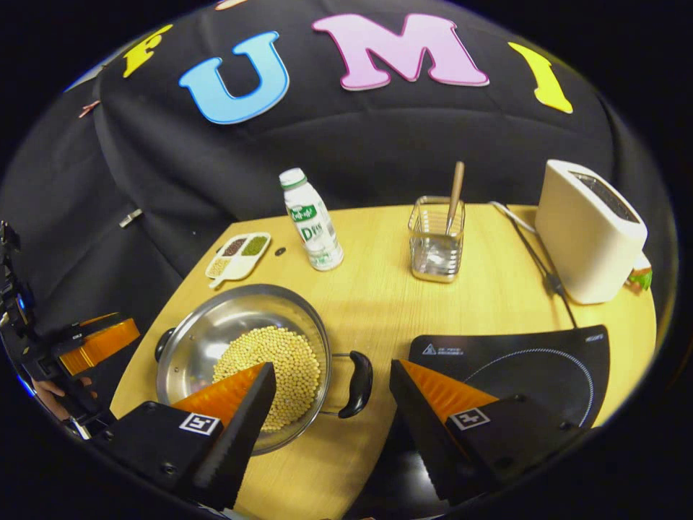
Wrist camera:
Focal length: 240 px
I'd like the distance from the camera to point 397,131. (Unit: m) Reply in plain English.
Point 397,131 is at a depth of 0.482 m.
Point 220,407 — depth in m? Reply in plain English.
Looking through the camera, point 220,407 is about 0.076 m away.
Point 351,310 or point 219,116, which one's closer? Reply in plain English.
Between point 219,116 and point 351,310, the lens is nearest to point 351,310.
